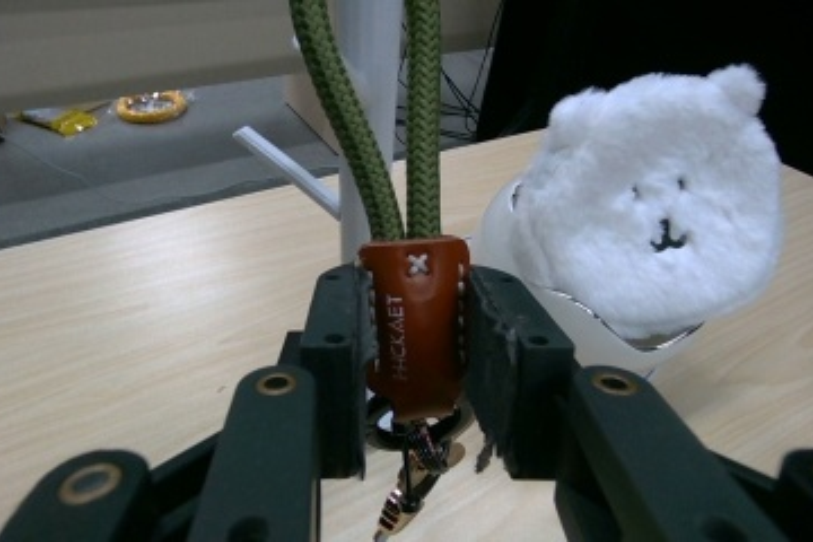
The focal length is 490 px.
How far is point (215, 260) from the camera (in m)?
0.375
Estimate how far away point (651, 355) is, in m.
0.241
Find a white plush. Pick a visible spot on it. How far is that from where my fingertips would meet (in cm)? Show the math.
Where the fingertips would meet: pixel (421, 298), depth ~ 11.2 cm
White plush: pixel (658, 156), depth ~ 24.0 cm
Ahead = object depth - fingertip depth = 24.0 - 11.2 = 12.8 cm
Right of the fingertips ~ 12.9 cm
Down from the fingertips ~ -6.2 cm
Straight-line distance = sqrt(ahead**2 + right**2 + down**2) = sqrt(12.8**2 + 12.9**2 + (-6.2)**2) = 19.2 cm
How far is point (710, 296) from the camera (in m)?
0.243
